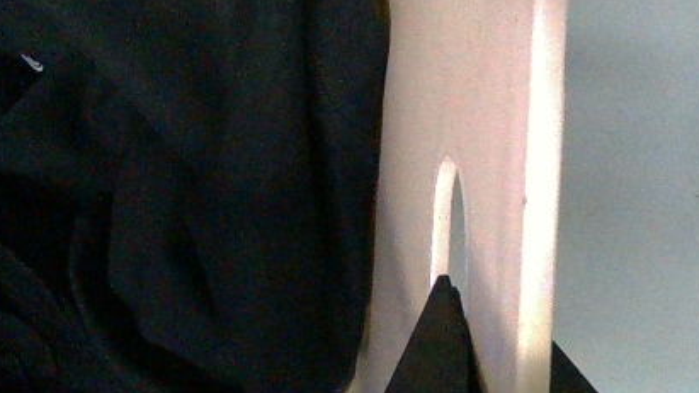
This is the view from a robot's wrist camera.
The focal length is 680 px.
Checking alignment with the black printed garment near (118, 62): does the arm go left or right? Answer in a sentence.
I'm going with left.
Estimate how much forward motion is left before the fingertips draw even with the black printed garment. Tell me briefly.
Around 11 cm forward.
